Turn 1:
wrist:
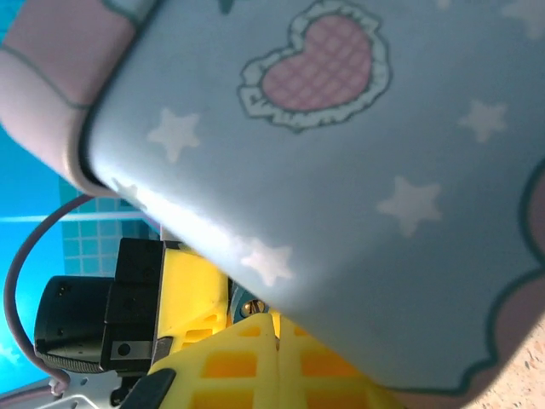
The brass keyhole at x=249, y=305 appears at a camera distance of 0.114 meters.
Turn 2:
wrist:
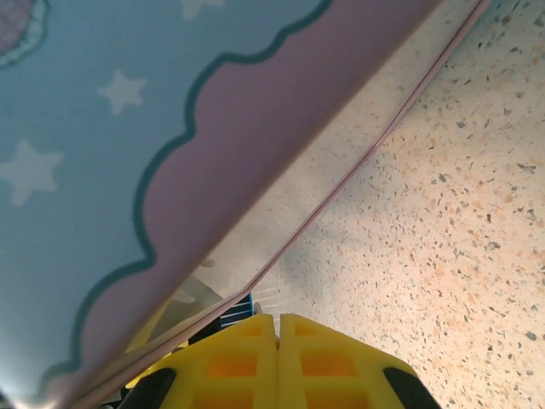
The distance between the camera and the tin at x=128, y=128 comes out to 0.052 meters.
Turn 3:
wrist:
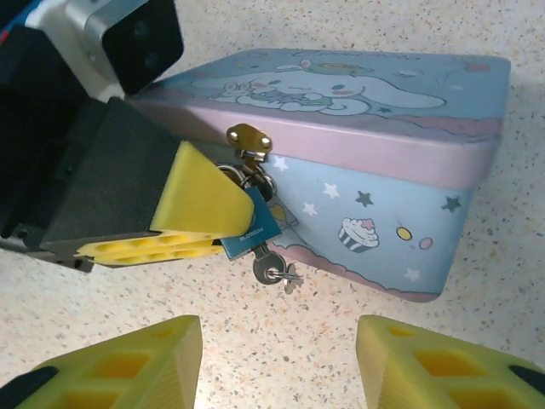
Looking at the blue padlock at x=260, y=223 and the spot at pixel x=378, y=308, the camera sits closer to the blue padlock at x=260, y=223.
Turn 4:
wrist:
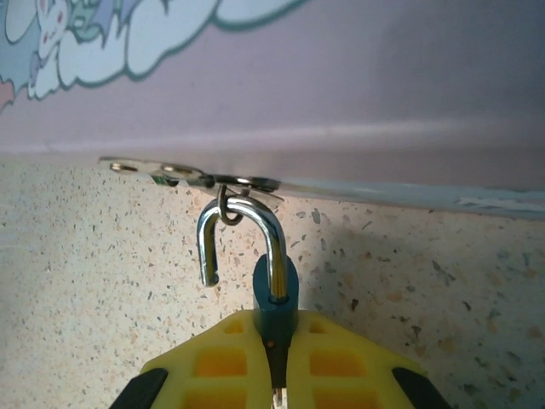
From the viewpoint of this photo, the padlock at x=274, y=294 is 0.077 meters away.
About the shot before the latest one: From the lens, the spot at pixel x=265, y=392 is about 0.222 meters away.
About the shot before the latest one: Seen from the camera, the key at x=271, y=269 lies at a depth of 0.139 meters.
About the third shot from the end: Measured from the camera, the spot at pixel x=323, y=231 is 0.299 meters away.
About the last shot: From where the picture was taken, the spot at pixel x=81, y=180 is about 0.222 meters away.
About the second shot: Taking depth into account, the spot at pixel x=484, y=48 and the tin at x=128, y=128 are 0.141 meters apart.
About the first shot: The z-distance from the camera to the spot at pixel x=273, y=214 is 0.051 meters.
